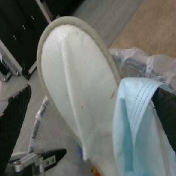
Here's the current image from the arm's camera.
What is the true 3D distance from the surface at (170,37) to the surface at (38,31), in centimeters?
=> 115.2
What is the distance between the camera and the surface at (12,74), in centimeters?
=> 174.5
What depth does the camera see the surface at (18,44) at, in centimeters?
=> 131.8
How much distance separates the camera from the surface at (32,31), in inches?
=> 54.2
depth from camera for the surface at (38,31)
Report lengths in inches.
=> 55.6
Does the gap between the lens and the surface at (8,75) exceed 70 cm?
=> Yes
